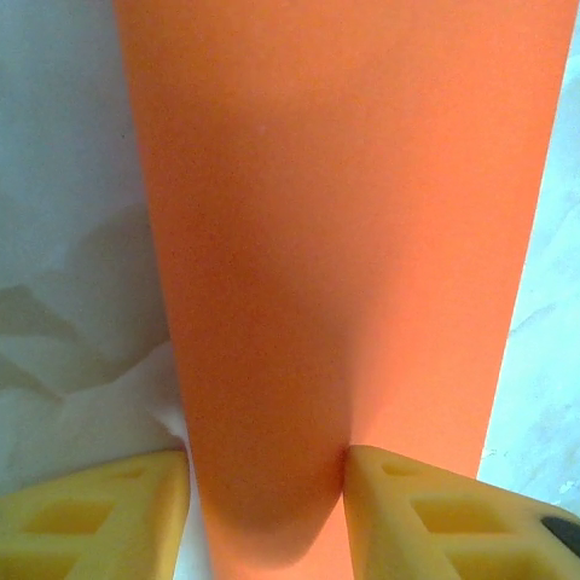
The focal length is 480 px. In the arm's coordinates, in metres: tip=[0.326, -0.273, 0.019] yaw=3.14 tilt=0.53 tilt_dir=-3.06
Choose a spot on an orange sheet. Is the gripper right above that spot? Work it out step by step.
Orange sheet: at (343, 151)
Where the gripper would land: (262, 466)
Offset right in the image ~ 0.015 m
Offset up in the image ~ 0.059 m
Image right, in the arm's axes = (cos(yaw), sin(yaw)) = (cos(3.14), sin(3.14)) = (-1.000, 0.002)
Image up, in the arm's axes = (-sin(yaw), cos(yaw)) = (-0.002, -1.000)
Move = offset right * image right + offset up * image up = 0.015 * (-1.000, 0.002) + 0.059 * (-0.002, -1.000) = (-0.015, -0.059) m
Goal = tip + move = (0.326, -0.273) + (-0.015, -0.059) = (0.311, -0.332) m
Length of the move = sqrt((-0.015)**2 + (-0.059)**2) = 0.061 m
Lined up (within 0.02 m)? 0.061 >= 0.02, so no
